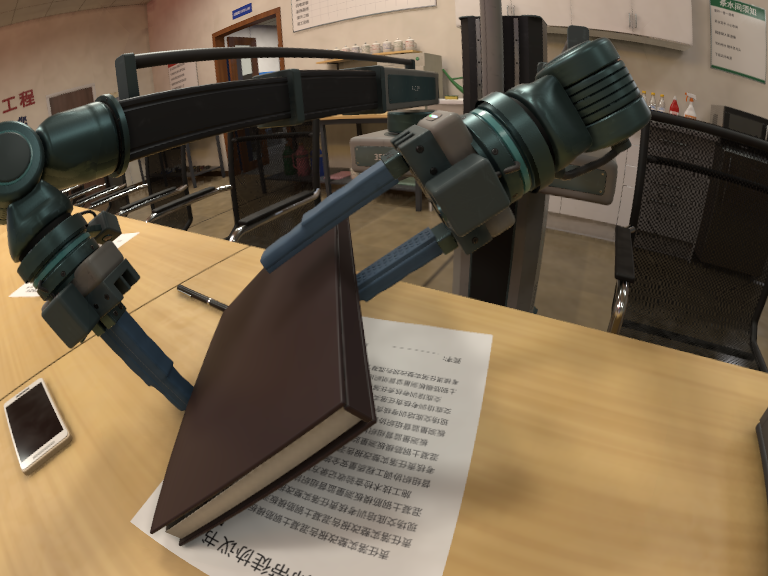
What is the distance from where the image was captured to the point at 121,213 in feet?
4.38

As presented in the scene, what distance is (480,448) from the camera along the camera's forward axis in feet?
0.83

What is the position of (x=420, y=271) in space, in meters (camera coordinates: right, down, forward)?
(0.206, -0.093, 2.116)

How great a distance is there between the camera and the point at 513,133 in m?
0.19

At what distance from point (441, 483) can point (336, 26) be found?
4125 mm

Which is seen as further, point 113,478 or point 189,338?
point 189,338

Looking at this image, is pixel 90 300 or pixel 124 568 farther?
pixel 90 300

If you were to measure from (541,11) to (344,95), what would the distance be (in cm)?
258.7

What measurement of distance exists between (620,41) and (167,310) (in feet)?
10.73

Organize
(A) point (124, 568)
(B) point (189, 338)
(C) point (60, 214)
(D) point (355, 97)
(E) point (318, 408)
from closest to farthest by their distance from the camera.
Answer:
(E) point (318, 408), (A) point (124, 568), (C) point (60, 214), (B) point (189, 338), (D) point (355, 97)

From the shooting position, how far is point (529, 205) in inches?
36.40

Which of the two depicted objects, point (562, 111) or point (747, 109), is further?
point (747, 109)

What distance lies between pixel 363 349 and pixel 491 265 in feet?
3.14

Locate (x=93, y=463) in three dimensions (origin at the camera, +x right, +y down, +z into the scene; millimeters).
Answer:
(-248, 150, 230)

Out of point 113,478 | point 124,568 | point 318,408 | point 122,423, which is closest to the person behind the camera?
point 318,408

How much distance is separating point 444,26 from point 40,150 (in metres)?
3.44

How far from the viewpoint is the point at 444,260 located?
2224mm

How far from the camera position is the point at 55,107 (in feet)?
12.44

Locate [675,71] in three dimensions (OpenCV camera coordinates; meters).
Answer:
(2.218, -1.647, 1.917)

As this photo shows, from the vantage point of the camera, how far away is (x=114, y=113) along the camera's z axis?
229 millimetres

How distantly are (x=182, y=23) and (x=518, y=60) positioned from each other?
19.652ft

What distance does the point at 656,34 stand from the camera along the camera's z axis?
168.0 cm

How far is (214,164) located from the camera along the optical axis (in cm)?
518.6
